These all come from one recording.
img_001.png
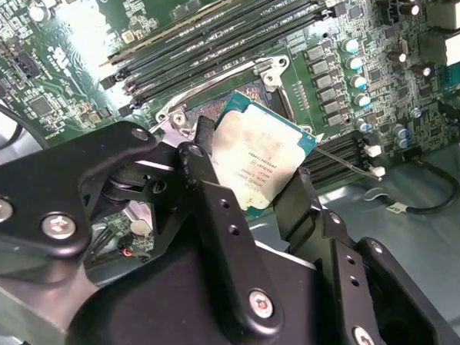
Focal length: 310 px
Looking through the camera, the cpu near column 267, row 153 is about 14 cm away.
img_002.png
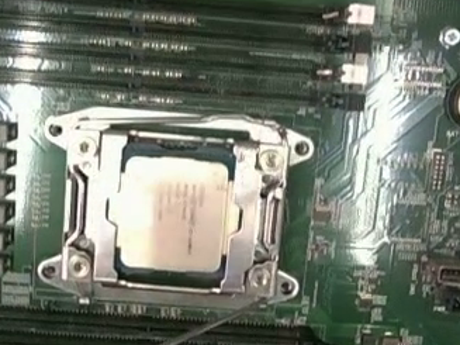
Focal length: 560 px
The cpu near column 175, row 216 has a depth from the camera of 21 cm.
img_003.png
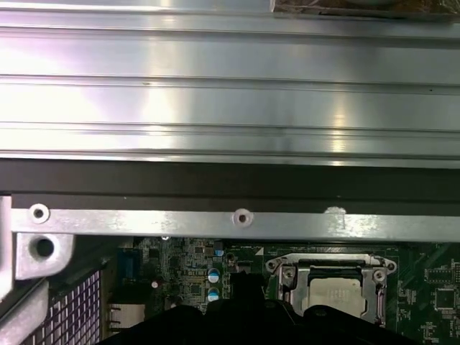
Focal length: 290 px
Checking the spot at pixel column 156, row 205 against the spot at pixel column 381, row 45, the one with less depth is the spot at pixel column 156, row 205.
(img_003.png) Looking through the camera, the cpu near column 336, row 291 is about 22 cm away.
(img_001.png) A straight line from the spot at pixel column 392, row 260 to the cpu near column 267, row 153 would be 7 cm long.
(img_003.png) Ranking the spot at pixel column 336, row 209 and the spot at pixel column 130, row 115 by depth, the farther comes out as the spot at pixel column 130, row 115.
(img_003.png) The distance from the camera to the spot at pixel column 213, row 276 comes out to 21 cm.
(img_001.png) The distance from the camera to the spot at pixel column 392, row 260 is 11 cm.
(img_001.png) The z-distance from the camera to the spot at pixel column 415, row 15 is 20 cm.
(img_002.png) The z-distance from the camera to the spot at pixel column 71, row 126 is 21 cm.
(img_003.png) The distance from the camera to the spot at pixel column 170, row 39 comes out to 23 cm.
